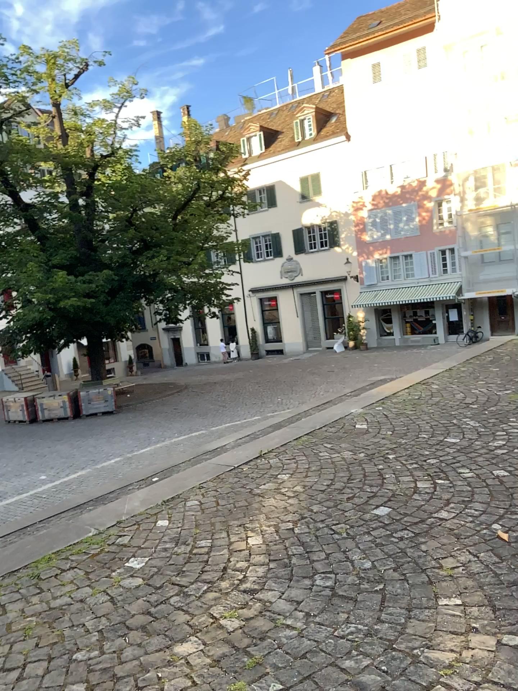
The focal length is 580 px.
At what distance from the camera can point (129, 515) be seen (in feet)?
12.0

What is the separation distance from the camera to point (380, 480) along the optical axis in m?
3.85

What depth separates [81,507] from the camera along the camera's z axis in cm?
370

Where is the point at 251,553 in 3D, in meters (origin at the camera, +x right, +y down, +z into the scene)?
(-0.04, 1.11, 2.97)

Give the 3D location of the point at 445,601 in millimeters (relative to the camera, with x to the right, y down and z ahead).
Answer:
(768, 1081, 2365)

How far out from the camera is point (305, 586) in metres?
2.60

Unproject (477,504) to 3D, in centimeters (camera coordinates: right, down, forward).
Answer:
(125, 95, 328)

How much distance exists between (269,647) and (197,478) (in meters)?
2.12

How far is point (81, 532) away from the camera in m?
3.42

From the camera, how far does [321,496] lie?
3.69 meters

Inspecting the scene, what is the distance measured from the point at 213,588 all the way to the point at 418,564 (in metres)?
0.96

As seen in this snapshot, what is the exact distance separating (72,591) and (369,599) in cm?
140

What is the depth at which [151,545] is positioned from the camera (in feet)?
10.5

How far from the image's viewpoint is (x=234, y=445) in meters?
4.96

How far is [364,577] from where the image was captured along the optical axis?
2.62 m
